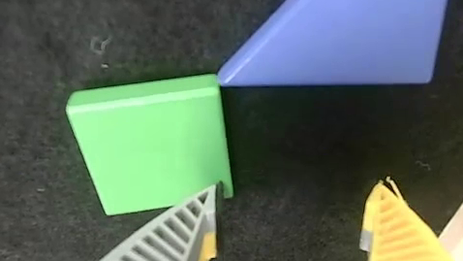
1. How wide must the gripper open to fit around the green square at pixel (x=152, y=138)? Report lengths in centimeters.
3.6 cm
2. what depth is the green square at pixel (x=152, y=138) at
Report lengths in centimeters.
10.8 cm
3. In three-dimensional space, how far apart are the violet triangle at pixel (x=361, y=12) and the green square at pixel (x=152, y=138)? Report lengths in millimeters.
56 mm
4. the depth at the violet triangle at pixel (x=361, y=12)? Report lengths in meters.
0.091 m
